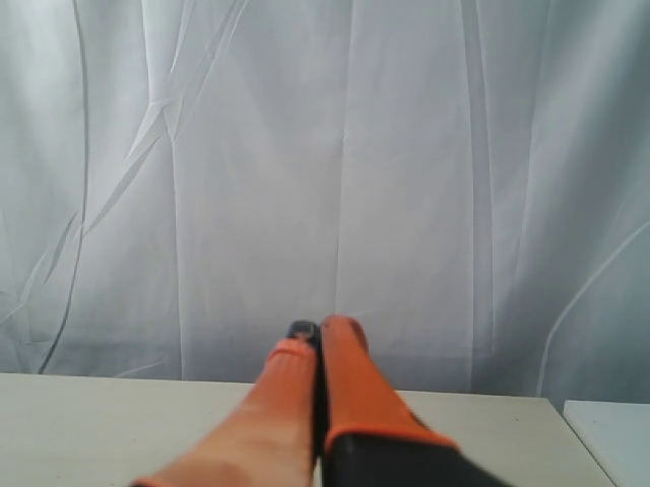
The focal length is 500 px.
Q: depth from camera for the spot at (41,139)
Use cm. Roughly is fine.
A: 73 cm.
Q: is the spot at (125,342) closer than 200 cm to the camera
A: Yes.
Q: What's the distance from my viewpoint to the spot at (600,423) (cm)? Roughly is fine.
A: 69 cm.
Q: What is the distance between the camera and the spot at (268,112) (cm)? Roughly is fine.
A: 71 cm.
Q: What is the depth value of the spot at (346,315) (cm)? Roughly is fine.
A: 80 cm.
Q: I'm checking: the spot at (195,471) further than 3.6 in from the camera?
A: No.
